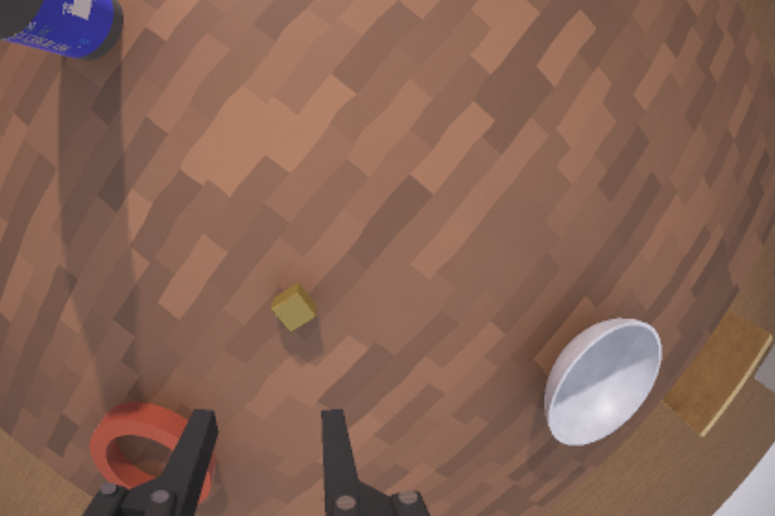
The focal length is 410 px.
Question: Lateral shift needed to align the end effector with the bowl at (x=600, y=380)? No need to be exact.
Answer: 10 in to the right.

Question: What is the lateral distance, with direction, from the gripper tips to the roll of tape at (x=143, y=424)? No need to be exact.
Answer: 4 in to the left.

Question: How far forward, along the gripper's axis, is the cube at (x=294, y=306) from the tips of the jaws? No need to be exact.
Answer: ~5 in.

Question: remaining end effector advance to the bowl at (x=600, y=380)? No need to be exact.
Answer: ~5 in.

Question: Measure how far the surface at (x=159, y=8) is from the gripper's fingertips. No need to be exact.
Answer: ~9 in.

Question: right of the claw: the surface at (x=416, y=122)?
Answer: Yes.

